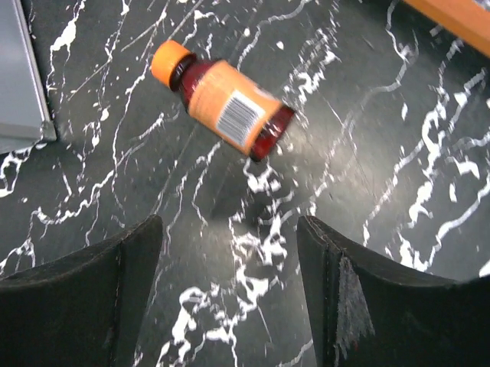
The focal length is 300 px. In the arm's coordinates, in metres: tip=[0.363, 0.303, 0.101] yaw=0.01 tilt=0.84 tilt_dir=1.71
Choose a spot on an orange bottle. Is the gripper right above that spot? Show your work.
Orange bottle: pixel (220, 97)
Spot straight below the gripper: (246, 203)
Error right in the image ~ -0.012 m
Error up in the image ~ 0.069 m
Image right, in the arm's axes = (cos(yaw), sin(yaw)) = (cos(0.01), sin(0.01)) = (1.000, 0.010)
Image up, in the arm's axes = (-sin(yaw), cos(yaw)) = (-0.010, 1.000)
Move = error right * image right + error up * image up = -0.012 * (1.000, 0.010) + 0.069 * (-0.010, 1.000) = (-0.013, 0.069) m
Goal = tip + move = (0.363, 0.303) + (-0.013, 0.069) = (0.350, 0.372) m
Distance to move = sqrt((-0.013)**2 + 0.069**2) = 0.070 m
Lined up (within 0.02 m)? 0.070 >= 0.02, so no
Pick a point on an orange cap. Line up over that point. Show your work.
Orange cap: pixel (171, 51)
Spot straight below the gripper: (246, 203)
Error right in the image ~ -0.046 m
Error up in the image ~ 0.102 m
Image right, in the arm's axes = (cos(yaw), sin(yaw)) = (cos(0.01), sin(0.01)) = (1.000, 0.010)
Image up, in the arm's axes = (-sin(yaw), cos(yaw)) = (-0.010, 1.000)
Move = error right * image right + error up * image up = -0.046 * (1.000, 0.010) + 0.102 * (-0.010, 1.000) = (-0.047, 0.102) m
Goal = tip + move = (0.363, 0.303) + (-0.047, 0.102) = (0.316, 0.405) m
Distance to move = sqrt((-0.047)**2 + 0.102**2) = 0.112 m
Lined up before moving (within 0.02 m)? 0.112 >= 0.02, so no
